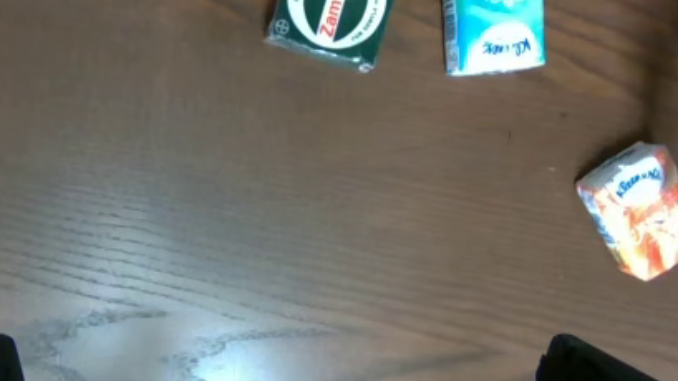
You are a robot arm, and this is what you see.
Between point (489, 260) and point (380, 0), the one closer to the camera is point (380, 0).
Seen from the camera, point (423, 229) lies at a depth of 14.0 inches.
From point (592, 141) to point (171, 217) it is 10.9 inches.
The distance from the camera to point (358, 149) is 13.3 inches.
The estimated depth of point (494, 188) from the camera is 14.3 inches.
